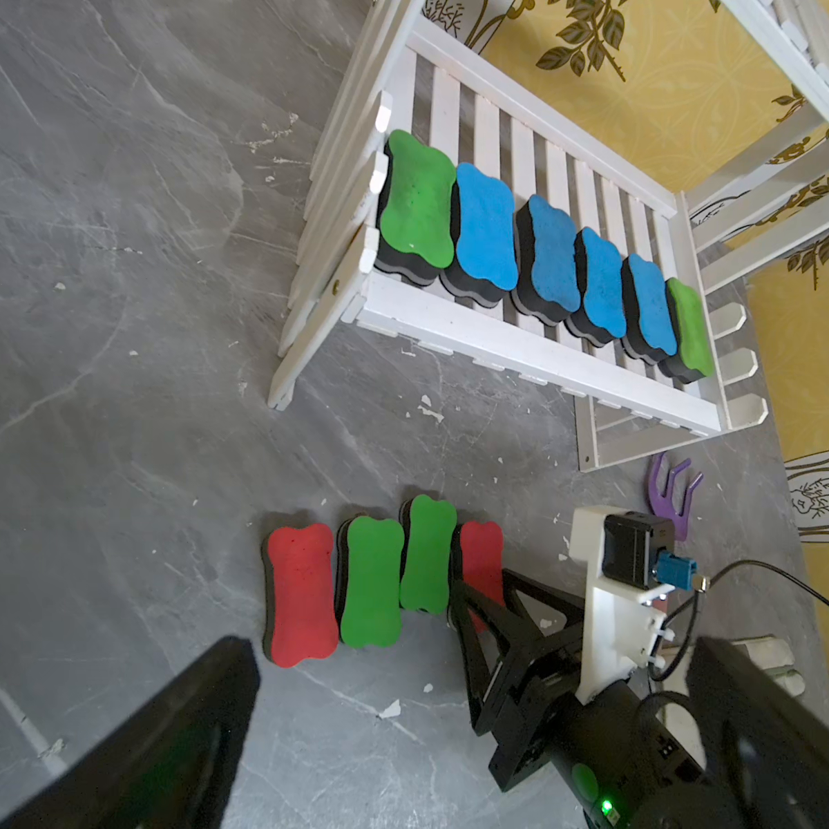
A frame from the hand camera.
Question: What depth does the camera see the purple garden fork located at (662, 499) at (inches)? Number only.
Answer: 19.4

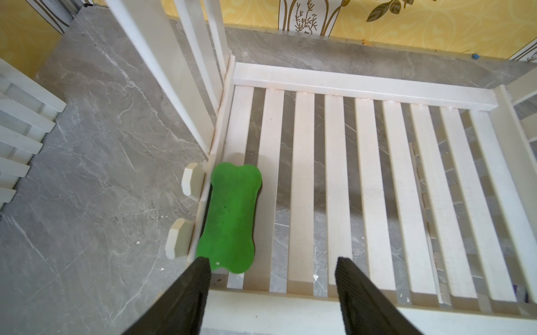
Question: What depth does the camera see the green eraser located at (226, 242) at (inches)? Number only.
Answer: 5.0

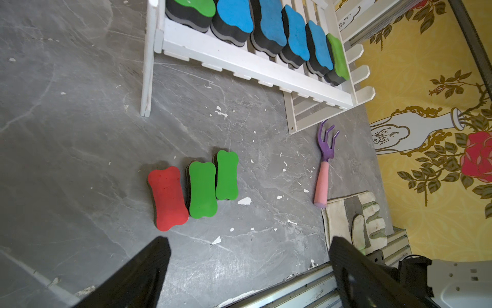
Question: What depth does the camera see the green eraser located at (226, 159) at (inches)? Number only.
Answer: 10.7

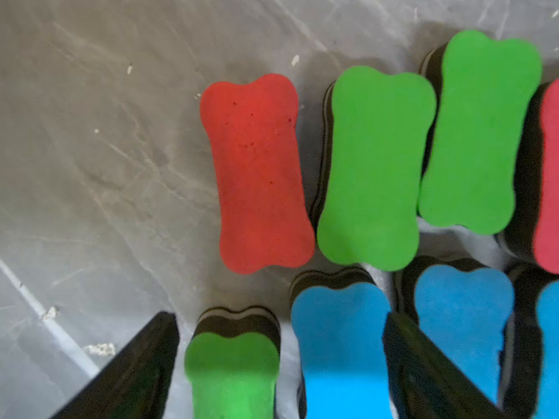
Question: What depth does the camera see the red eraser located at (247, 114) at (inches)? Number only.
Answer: 4.3

